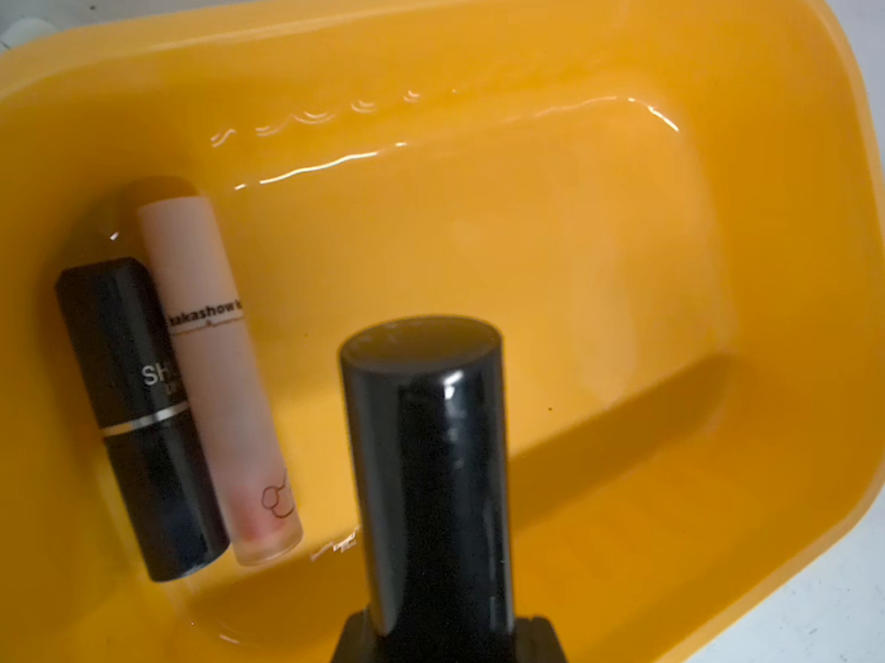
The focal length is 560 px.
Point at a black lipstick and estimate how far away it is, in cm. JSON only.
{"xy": [139, 415], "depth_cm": 13.6}
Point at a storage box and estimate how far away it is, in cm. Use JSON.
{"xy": [775, 439], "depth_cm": 20.5}
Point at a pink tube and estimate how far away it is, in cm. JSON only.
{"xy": [223, 388], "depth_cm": 14.4}
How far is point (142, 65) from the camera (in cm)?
9.9
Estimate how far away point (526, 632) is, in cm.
8.6
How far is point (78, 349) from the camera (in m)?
0.134
